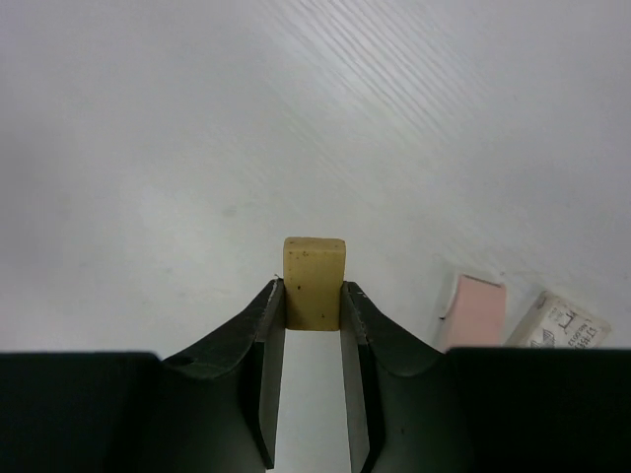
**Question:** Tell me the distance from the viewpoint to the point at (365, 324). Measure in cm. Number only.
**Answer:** 9.7

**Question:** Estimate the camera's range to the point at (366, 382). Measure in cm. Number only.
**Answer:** 6.9

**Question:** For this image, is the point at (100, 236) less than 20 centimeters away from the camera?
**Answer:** No.

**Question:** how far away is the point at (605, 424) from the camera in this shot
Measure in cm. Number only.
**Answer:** 3.0

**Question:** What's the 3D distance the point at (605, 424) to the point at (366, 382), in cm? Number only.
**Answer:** 4.3

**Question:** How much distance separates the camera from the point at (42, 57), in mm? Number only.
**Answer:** 236

